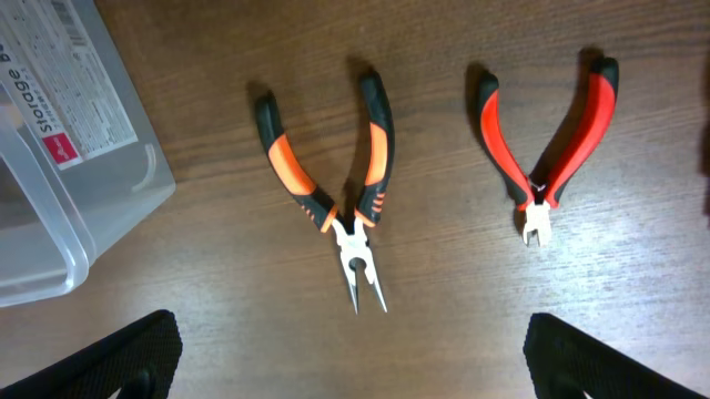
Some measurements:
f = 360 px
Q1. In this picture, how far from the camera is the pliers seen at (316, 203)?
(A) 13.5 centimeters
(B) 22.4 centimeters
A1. B

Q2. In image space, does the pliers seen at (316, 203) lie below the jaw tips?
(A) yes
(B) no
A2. B

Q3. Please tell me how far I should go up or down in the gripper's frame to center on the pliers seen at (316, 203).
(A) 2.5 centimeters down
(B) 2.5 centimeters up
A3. A

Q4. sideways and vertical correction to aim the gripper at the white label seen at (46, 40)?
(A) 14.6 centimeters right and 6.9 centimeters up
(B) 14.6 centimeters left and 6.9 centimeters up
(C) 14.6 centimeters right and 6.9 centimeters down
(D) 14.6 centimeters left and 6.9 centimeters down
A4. B

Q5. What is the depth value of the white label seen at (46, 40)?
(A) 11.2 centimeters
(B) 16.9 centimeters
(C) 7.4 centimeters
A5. B

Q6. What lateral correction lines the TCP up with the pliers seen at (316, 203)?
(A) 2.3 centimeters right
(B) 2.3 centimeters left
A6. B

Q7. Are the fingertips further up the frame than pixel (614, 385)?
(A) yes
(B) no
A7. A

